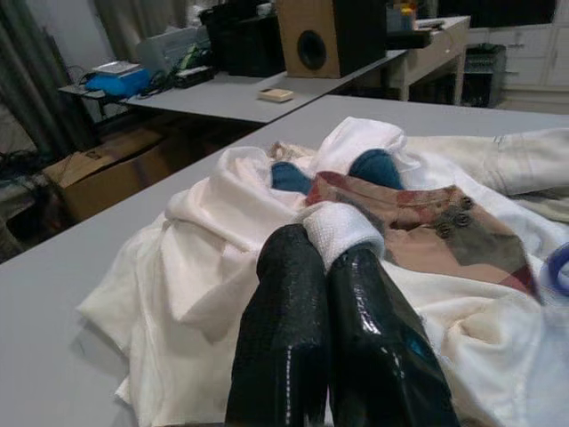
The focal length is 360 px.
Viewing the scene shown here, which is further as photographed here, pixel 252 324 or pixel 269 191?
pixel 269 191

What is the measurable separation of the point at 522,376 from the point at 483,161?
31.3cm

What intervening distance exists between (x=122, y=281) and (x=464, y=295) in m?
0.31

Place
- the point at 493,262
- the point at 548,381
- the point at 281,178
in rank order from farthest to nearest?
the point at 281,178
the point at 493,262
the point at 548,381

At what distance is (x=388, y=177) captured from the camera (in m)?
0.31

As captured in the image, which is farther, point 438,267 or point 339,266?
point 438,267

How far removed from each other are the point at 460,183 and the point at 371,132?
0.12m

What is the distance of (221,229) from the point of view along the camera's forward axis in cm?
28.2

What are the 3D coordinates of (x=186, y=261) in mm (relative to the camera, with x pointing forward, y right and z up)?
(294, -82, -39)

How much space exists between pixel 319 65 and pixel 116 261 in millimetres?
825

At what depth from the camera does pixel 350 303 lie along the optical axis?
6.5cm

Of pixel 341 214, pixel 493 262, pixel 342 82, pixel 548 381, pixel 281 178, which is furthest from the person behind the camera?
pixel 342 82

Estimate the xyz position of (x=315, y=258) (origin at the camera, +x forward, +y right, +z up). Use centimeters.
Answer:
(7.6, 0.6, -0.9)

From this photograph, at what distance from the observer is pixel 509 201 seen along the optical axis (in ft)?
1.18

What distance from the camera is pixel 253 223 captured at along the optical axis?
0.916 ft

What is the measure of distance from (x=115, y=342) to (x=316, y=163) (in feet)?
0.92

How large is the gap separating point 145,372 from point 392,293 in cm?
26.2

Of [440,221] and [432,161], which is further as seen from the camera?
[432,161]

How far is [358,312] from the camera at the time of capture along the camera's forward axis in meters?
0.06

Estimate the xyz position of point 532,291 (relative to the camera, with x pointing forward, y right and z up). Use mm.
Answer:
(224, 153, -48)

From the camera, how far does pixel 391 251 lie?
0.27 m

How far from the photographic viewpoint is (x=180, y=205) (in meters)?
0.35

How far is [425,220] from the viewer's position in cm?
28.9
